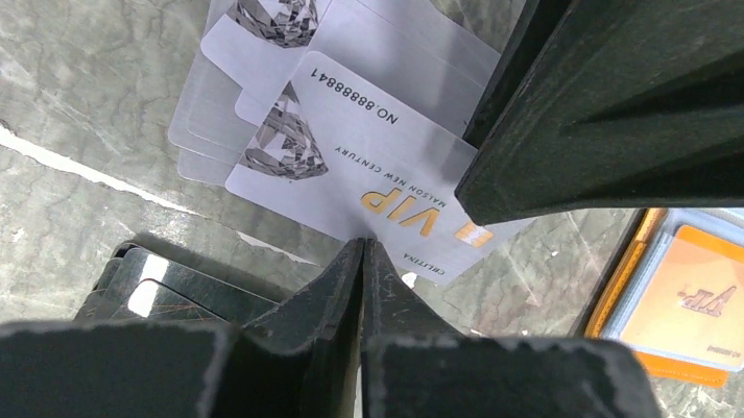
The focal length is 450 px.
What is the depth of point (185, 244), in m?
0.136
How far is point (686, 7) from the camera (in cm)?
6.3
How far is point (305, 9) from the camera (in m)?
0.121
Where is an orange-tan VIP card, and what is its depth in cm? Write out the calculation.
Location: (717, 288)
Edges: (679, 357), (740, 247)
Apparent span = √((740 - 679)² + (357 - 247)²) = 126 px
Actual span ≈ 5.5 cm
Depth = focal length × actual span / apparent span = 450 × 5.5 / 126 = 19.6 cm
